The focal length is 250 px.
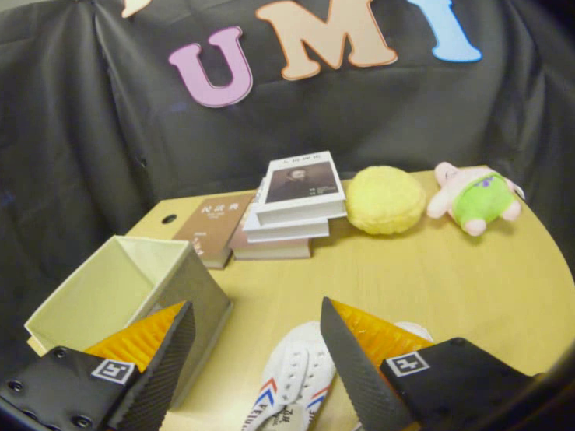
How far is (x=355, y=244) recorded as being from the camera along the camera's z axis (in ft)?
1.62

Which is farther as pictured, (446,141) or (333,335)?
(446,141)

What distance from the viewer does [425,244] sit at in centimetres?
44.1

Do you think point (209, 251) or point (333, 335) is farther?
point (209, 251)

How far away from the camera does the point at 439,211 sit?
46.2 centimetres

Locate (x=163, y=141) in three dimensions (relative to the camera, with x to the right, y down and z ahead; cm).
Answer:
(-51.4, -35.7, 93.5)

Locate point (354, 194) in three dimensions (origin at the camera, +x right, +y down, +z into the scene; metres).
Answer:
(0.138, -0.049, 0.511)

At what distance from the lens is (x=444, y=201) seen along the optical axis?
458 mm

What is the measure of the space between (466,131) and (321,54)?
1.730 ft

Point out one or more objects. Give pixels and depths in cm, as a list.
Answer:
- white shoe (292, 383): 24.2 cm
- pink-and-green toy (475, 198): 38.6 cm
- storage box (120, 290): 37.9 cm
- yellow plush (385, 198): 45.9 cm
- worktop (456, 283): 34.1 cm

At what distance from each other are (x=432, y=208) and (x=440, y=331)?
289mm

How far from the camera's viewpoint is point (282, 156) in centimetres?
88.2

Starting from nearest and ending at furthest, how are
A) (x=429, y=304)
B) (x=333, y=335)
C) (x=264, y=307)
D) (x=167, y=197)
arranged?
(x=333, y=335), (x=429, y=304), (x=264, y=307), (x=167, y=197)

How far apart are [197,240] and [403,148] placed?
68.3 centimetres

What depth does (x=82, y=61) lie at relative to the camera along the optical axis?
600 millimetres

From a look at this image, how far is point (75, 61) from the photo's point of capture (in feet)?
1.88

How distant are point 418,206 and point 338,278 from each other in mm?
223

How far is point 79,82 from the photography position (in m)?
0.63
